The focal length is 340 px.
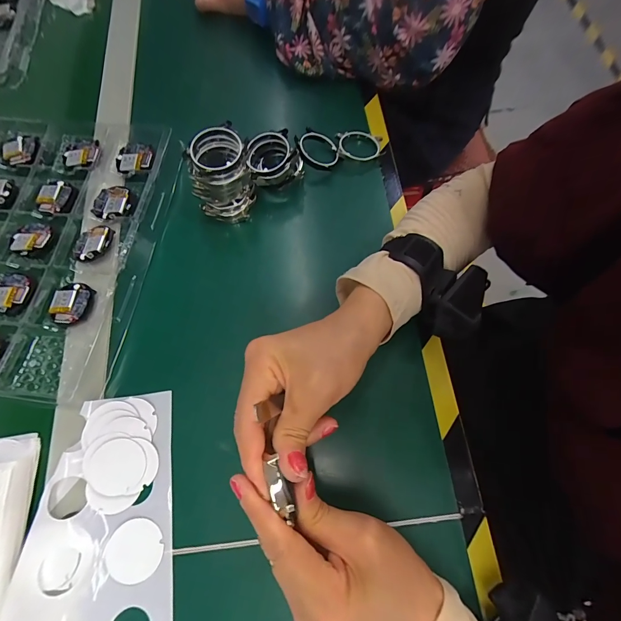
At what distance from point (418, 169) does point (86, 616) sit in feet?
2.571

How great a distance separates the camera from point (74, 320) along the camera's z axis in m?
0.309

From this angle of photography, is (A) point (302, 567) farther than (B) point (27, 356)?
No

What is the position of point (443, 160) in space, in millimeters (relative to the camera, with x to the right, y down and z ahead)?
(274, -307, 694)

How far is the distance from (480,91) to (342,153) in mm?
395

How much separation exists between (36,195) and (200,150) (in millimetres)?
211

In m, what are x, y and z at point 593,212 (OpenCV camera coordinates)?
(0.189, -0.065, 0.225)

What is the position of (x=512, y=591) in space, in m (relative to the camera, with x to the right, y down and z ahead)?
(0.128, 0.178, 0.214)

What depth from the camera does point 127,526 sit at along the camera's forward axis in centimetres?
25.7

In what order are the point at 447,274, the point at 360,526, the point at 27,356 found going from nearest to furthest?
1. the point at 360,526
2. the point at 447,274
3. the point at 27,356

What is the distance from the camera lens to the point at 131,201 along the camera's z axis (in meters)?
0.356

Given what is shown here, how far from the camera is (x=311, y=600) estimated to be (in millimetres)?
158

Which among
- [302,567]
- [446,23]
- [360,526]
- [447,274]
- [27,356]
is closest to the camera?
[302,567]

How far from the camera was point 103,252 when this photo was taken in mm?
337

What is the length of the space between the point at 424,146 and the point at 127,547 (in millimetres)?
716

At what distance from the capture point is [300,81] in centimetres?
43.4

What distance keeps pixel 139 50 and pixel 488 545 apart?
0.670 m

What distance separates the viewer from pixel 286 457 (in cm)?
17.7

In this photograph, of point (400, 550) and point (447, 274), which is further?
point (447, 274)

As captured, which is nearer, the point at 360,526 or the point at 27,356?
the point at 360,526

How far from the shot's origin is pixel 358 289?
0.238 m

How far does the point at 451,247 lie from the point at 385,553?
0.215 m

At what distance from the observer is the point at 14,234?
34.9 cm
